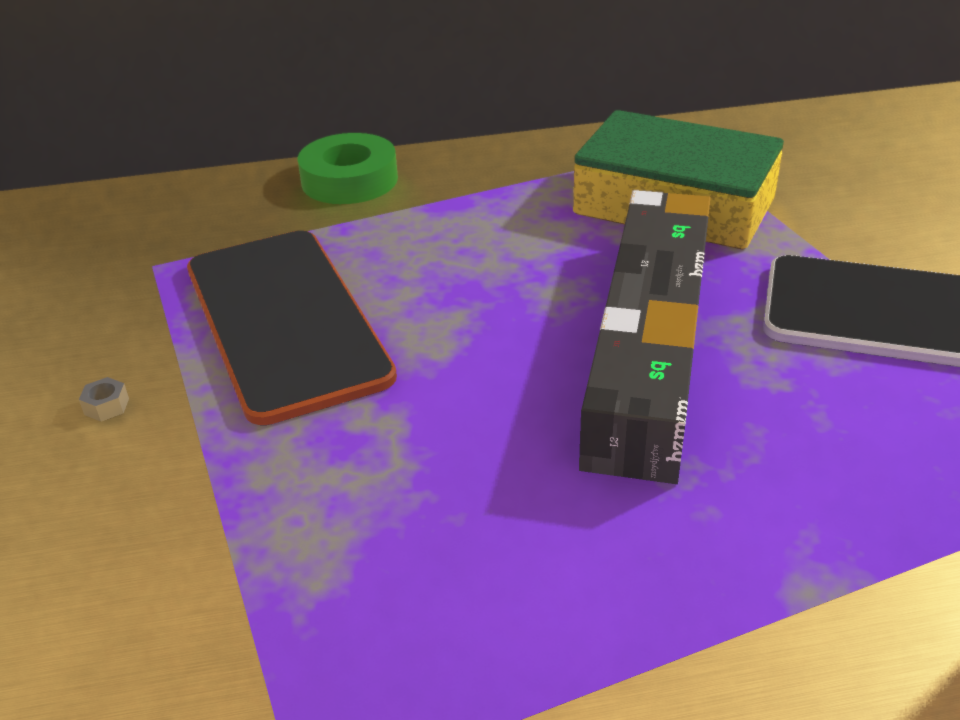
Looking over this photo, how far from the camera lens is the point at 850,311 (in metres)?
0.528

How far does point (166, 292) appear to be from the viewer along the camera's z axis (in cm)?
57.8

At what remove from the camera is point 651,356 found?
0.457 meters

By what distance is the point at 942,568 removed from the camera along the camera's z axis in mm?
404

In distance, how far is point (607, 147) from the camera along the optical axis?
24.16 inches

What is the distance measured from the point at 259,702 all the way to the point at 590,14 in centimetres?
70.0

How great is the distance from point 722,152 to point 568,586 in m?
0.313

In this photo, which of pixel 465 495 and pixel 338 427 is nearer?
pixel 465 495

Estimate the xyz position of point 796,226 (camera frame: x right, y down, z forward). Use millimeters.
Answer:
(192, -81, 612)

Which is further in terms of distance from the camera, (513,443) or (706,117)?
(706,117)

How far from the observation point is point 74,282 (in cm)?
59.0

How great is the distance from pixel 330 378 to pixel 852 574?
253mm

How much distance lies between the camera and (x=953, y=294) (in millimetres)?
537

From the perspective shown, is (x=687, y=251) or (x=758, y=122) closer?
(x=687, y=251)

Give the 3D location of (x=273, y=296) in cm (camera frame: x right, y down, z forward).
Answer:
(-11.4, -3.5, 55.7)

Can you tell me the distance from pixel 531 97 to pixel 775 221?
1.220 feet

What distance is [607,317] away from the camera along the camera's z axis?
0.481 m

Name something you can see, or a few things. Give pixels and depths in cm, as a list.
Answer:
- sponge (679, 170): 58.8 cm
- nut (104, 399): 48.9 cm
